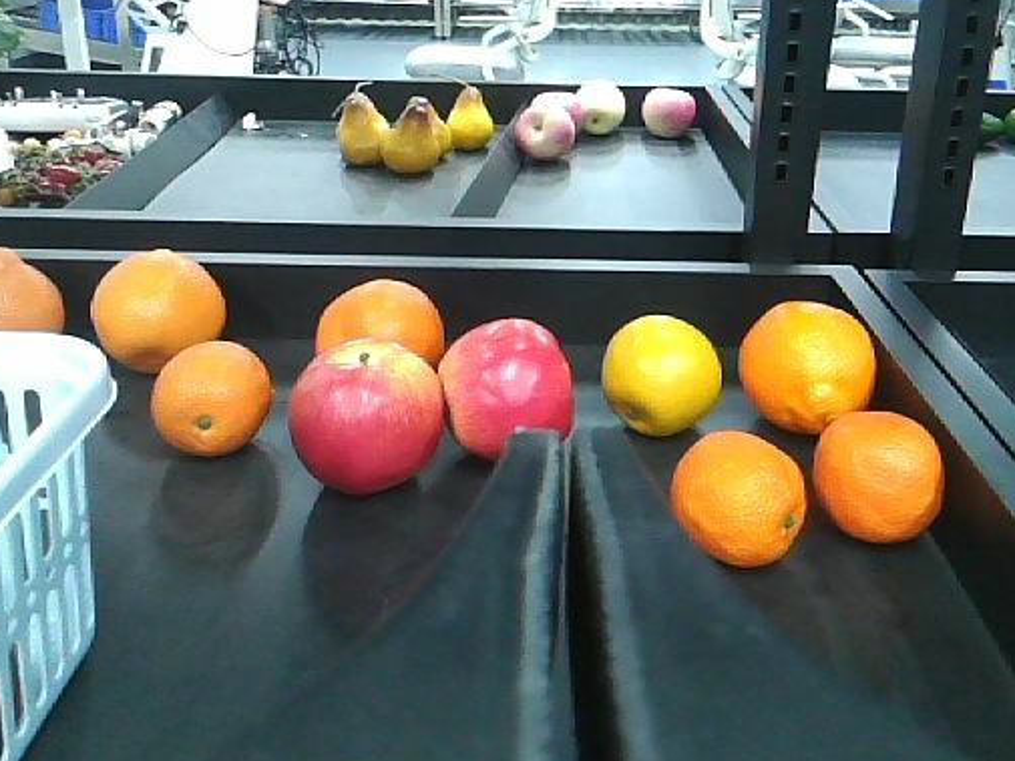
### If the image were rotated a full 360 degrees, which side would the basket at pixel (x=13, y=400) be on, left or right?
left

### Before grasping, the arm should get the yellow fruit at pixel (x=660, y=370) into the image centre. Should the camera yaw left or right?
right

